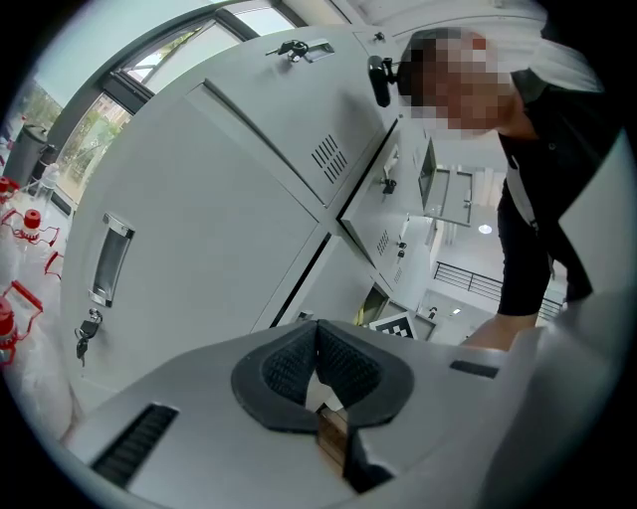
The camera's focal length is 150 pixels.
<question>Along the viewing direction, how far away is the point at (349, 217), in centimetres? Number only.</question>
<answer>27.3</answer>
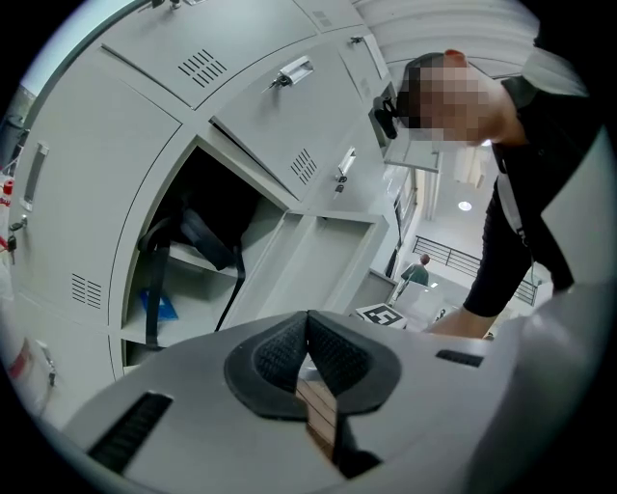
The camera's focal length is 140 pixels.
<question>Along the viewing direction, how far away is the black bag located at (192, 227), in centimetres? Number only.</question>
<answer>23.8</answer>
